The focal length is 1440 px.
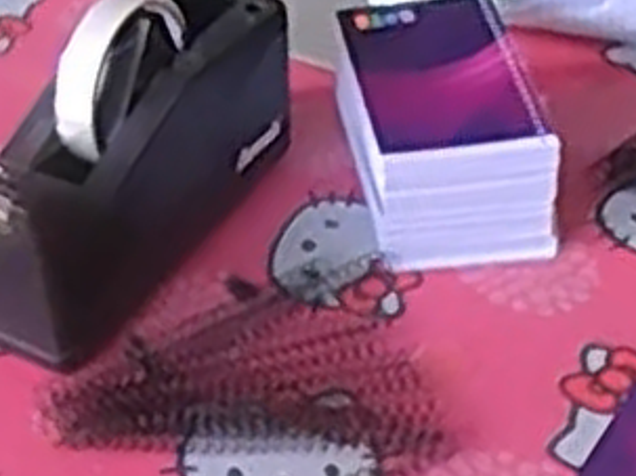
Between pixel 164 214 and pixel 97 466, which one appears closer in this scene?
pixel 97 466

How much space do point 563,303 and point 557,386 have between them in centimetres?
5.6

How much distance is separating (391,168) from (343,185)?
86 mm

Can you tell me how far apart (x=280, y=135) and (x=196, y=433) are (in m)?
0.201

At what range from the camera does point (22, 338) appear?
678 millimetres

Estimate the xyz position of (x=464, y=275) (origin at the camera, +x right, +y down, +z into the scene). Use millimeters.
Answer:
(70, 18, 707)

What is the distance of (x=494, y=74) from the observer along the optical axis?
2.375 feet

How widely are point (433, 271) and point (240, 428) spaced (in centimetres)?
14.3

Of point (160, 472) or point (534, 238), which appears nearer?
point (160, 472)

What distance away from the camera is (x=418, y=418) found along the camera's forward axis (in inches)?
24.77

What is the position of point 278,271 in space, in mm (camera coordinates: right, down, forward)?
(-19, 16, 703)

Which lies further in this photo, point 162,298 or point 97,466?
point 162,298

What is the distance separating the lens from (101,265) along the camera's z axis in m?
0.650

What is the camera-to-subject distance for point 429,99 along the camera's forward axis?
0.717m

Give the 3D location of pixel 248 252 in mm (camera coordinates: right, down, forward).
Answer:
(-34, 7, 716)

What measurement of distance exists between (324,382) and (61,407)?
0.384ft

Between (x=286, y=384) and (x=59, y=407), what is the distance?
0.331 feet

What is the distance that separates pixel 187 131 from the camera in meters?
0.681

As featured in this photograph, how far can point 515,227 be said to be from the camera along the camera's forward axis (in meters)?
0.710

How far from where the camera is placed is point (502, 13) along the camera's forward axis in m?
0.806

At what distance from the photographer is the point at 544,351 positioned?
0.665m
